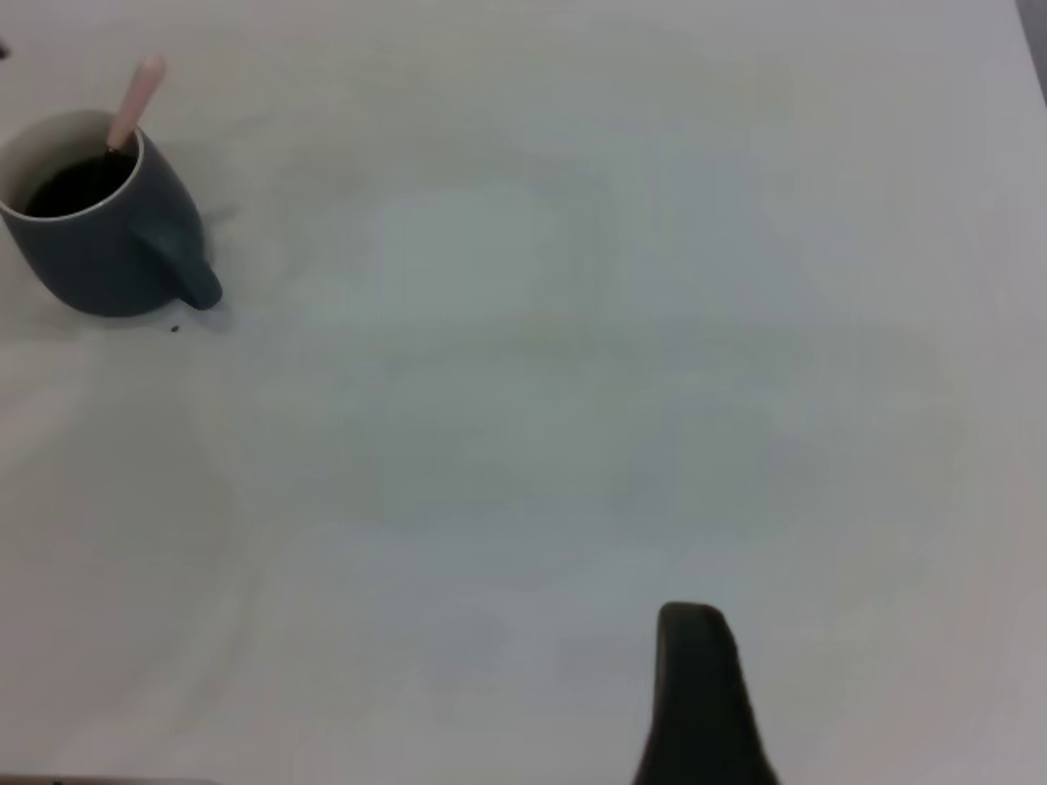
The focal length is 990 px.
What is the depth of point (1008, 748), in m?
0.406
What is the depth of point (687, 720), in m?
0.096
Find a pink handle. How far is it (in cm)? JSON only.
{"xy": [125, 121], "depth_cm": 48.7}
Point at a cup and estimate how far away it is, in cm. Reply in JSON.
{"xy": [118, 257], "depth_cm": 47.8}
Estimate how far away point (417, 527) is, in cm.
45.7
